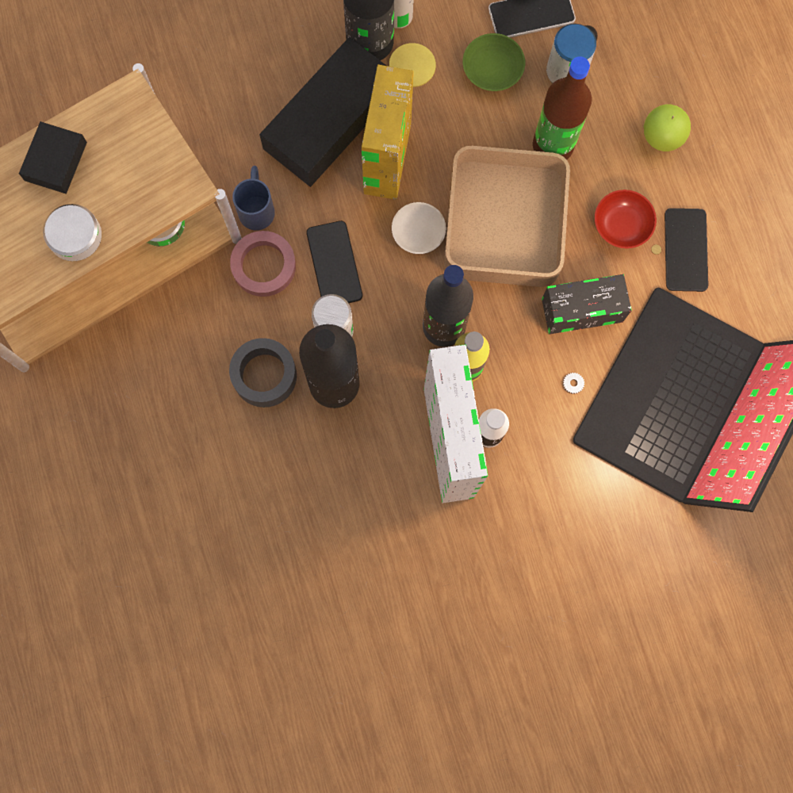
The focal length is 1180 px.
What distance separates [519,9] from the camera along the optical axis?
217.6cm

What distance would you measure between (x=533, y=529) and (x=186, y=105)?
0.98 meters

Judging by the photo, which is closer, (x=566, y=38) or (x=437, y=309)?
(x=437, y=309)

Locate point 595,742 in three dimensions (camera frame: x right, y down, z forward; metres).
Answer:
(0.326, 0.566, 1.924)

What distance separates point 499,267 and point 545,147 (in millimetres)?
226

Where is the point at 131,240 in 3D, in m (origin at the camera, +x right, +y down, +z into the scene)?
(-0.420, -0.247, 1.860)

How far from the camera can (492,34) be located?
7.048 feet

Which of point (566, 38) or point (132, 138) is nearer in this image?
point (132, 138)

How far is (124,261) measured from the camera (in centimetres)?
206.4

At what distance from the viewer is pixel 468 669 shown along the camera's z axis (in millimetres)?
1945

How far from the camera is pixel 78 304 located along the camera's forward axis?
2.05 meters

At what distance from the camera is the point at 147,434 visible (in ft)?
6.63

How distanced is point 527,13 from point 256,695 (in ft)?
4.31

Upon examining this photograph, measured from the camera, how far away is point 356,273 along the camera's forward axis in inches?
81.57

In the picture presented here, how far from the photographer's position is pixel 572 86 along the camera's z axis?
187.7 cm

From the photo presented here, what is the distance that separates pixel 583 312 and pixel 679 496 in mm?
351

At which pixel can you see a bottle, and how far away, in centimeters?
[493,427], 189.1 centimeters

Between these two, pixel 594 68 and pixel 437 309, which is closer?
pixel 437 309
